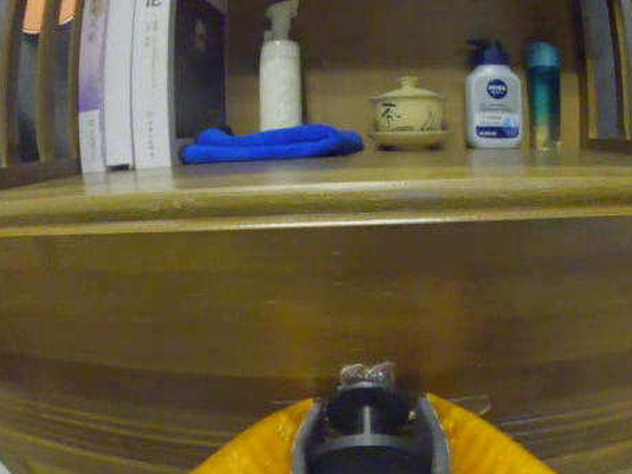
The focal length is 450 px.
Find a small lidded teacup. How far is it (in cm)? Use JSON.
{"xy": [407, 111], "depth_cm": 41.2}
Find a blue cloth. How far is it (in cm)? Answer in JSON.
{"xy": [270, 142], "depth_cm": 35.8}
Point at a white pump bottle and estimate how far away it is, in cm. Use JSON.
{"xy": [279, 70], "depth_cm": 42.9}
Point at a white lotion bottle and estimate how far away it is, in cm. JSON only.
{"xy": [492, 95], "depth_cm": 44.6}
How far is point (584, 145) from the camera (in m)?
0.48
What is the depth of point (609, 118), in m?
0.43
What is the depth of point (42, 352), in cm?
14.8
